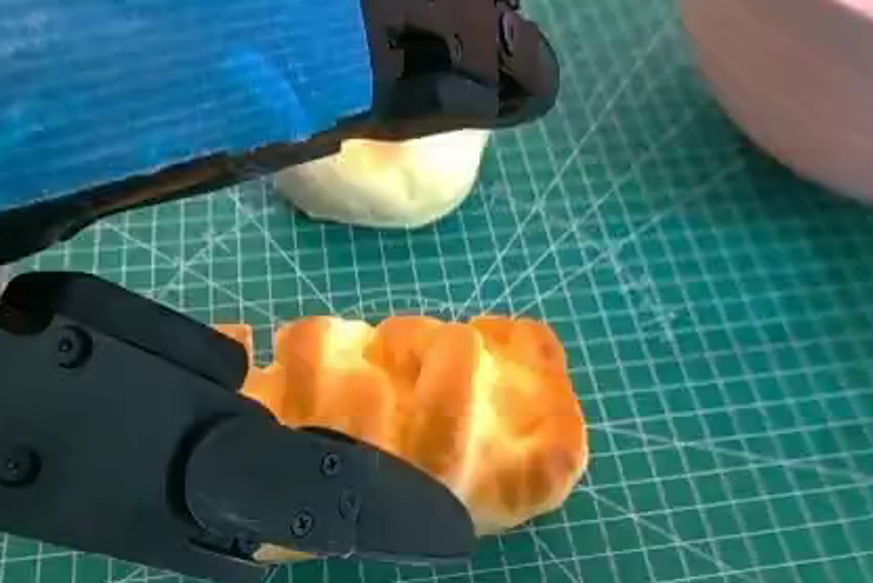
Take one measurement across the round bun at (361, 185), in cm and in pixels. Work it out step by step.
Real span: about 6.8 cm
Opposite edges: (279, 193), (478, 175)
Span in the image = sqrt((478 - 279)^2 + (193 - 175)^2) = 200 px
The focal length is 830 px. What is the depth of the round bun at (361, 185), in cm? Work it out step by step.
Depth = focal length * real span / span in the image = 830 * 6.8 / 200 = 28.2 cm
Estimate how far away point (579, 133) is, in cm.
31.2
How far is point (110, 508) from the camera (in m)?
0.088
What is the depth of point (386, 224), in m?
0.276
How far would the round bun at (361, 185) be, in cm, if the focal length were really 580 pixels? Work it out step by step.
Depth = focal length * real span / span in the image = 580 * 6.8 / 200 = 19.7 cm
